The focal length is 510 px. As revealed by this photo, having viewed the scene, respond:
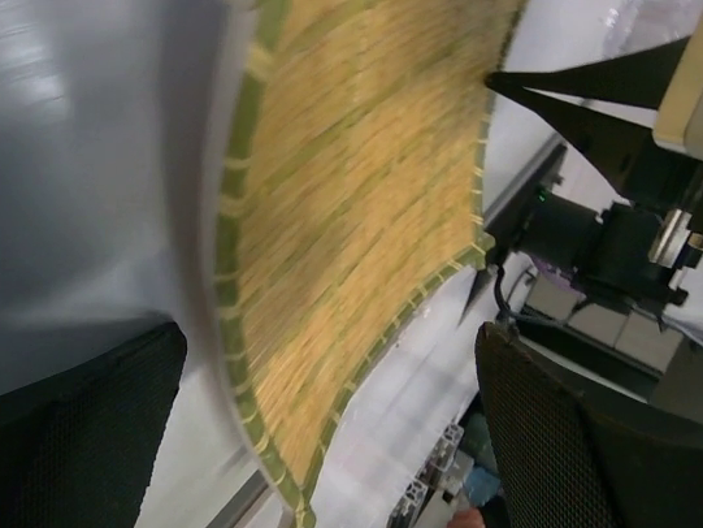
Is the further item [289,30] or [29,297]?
[289,30]

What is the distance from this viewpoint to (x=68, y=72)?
0.088 meters

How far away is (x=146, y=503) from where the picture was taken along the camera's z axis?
0.565ft

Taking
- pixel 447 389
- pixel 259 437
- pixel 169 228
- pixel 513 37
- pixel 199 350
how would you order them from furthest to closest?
pixel 447 389 > pixel 513 37 > pixel 259 437 > pixel 199 350 > pixel 169 228

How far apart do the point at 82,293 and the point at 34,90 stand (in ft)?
0.147

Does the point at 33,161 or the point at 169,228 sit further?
the point at 169,228

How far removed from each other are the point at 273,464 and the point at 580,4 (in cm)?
35.9

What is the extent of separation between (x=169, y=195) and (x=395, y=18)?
3.76 inches

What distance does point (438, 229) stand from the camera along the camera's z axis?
29.5 cm

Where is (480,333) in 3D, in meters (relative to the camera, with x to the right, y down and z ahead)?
(0.036, 0.019, 0.141)

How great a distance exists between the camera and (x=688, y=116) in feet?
0.362

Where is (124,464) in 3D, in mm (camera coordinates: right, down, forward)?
(-49, 44, 109)

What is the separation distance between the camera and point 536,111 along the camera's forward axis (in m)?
0.228

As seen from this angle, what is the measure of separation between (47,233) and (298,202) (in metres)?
0.079

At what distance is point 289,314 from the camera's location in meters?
0.190

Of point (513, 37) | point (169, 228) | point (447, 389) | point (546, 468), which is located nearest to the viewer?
point (546, 468)

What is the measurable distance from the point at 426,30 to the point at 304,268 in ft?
0.317

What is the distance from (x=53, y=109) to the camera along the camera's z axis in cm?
8.9

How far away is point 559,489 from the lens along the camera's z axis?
0.088 m

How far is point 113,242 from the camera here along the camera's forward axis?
0.113m

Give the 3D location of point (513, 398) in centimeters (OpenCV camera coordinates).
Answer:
(3.5, 2.9, 11.1)

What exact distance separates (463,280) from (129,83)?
34.6 centimetres
